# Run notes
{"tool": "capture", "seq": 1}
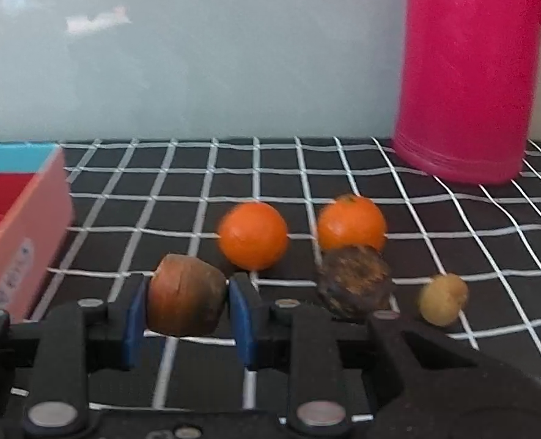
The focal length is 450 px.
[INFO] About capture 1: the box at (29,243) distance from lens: 22 cm.
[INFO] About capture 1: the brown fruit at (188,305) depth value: 12 cm.
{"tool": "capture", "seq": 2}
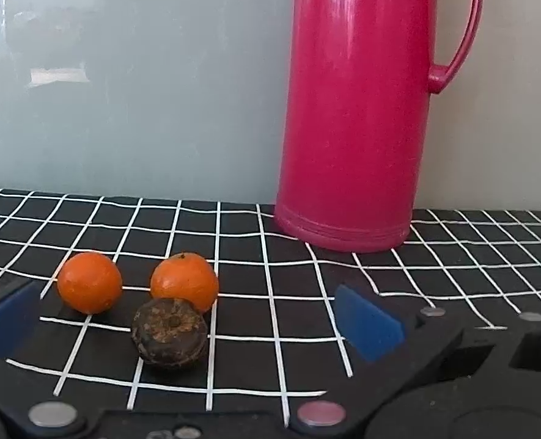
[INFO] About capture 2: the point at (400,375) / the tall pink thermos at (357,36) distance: 31 cm.
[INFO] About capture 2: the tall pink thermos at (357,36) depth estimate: 33 cm.
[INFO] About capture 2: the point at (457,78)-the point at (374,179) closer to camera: The point at (374,179).
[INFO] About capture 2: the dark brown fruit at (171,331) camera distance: 23 cm.
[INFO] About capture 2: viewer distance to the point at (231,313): 29 cm.
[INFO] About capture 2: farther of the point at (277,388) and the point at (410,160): The point at (410,160).
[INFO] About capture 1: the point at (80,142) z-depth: 42 cm.
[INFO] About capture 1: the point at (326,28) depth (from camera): 42 cm.
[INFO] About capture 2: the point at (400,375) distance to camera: 7 cm.
